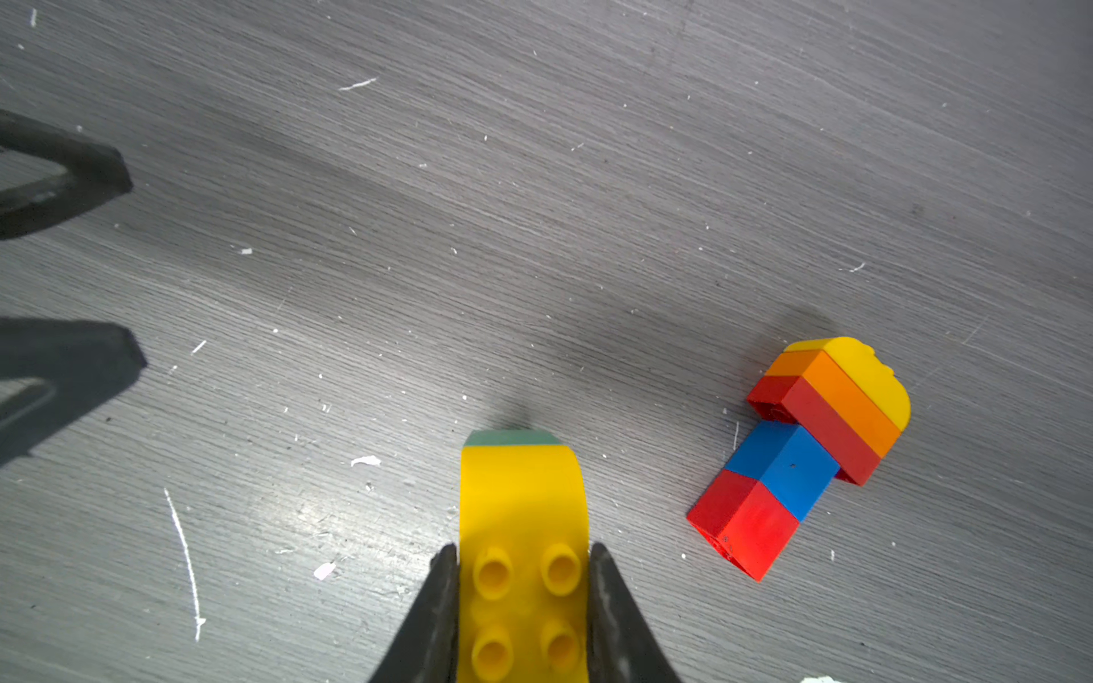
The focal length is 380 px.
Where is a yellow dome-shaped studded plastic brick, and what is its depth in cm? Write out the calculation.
Position in the image: (874, 378)
Opposite edges: (814, 339), (910, 406)
Size in the image = sqrt((910 - 814)^2 + (406 - 339)^2) = 117 px
Real size ≈ 6.1 cm
Distance = focal length * real size / size in the image = 380 * 6.1 / 117 = 19.8 cm
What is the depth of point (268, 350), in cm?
22.0
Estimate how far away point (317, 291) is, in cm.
22.4
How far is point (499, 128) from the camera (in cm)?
23.9
